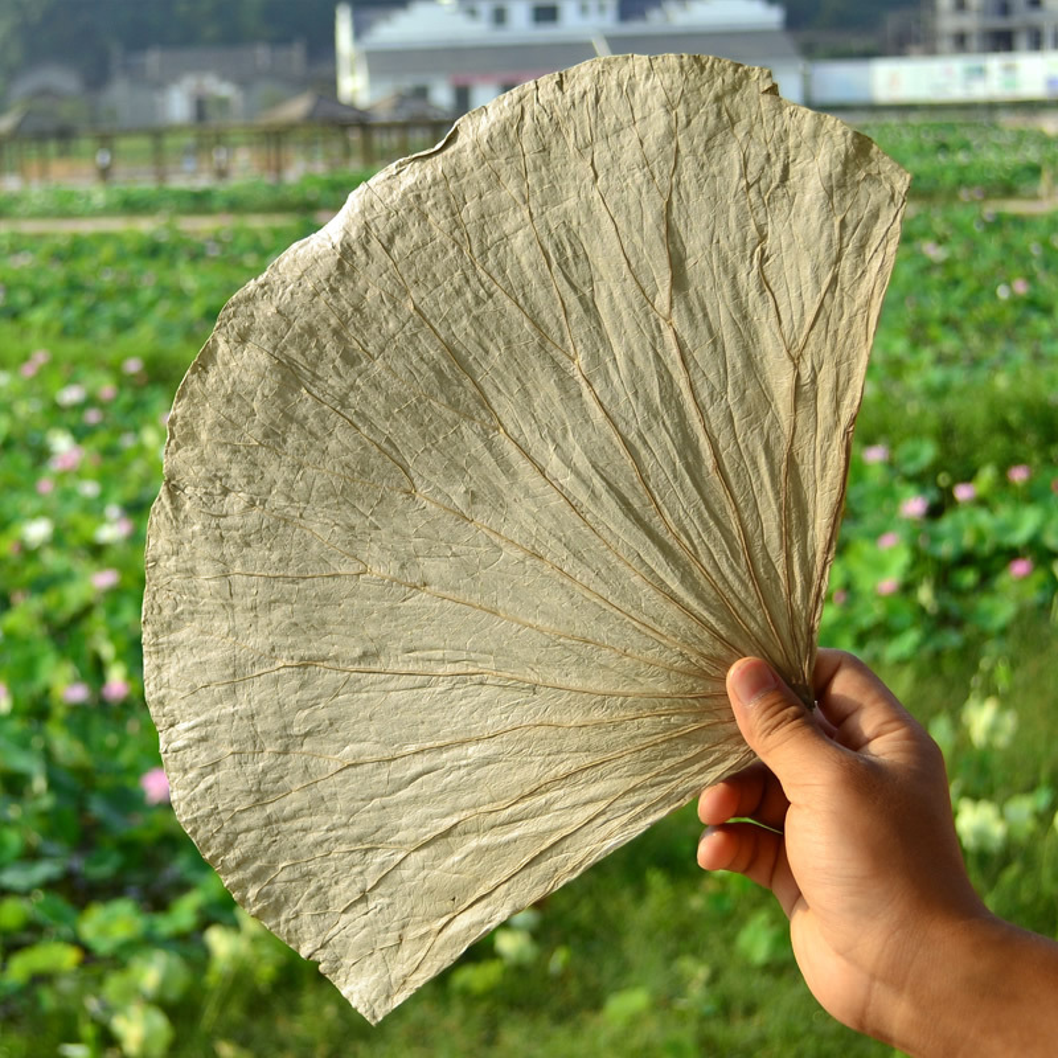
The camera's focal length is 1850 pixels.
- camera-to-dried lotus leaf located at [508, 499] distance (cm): 75.3
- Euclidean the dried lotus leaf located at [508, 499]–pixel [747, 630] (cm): 11.5
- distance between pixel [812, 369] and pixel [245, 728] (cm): 27.7
